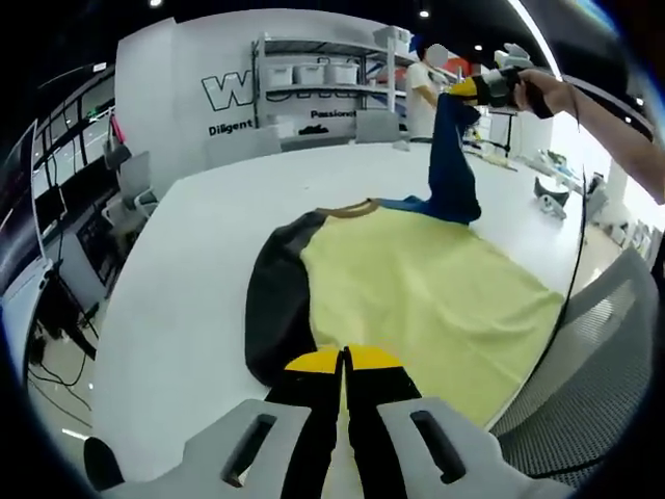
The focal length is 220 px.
Prompt: Less than 0.5 meters from the camera: is that where the garment at (426,290) is? Write 1 for yes and 0 for no.
Response: 1

Prompt: Less than 3 meters from the camera: is that where the spot at pixel (188,99) is? Write 1 for yes and 0 for no.
Response: 1

Prompt: Less than 0.1 meters from the camera: is that where the white bench at (177,260) is? Write 1 for yes and 0 for no.
Response: 0

Prompt: Less than 0.3 meters from the camera: is that where the black sleeve at (278,301) is? Write 1 for yes and 0 for no.
Response: 1

Prompt: Less than 0.47 meters from the camera: is that where the blue sleeve at (452,157) is? Write 1 for yes and 0 for no.
Response: 1

Prompt: Less than 0.12 meters from the camera: is that where the spot at pixel (429,313) is? Write 1 for yes and 0 for no.
Response: 0

Prompt: What distance is the spot at pixel (209,213) from the camera at? Reply in plain English.
Response: The camera depth at the spot at pixel (209,213) is 0.474 meters.

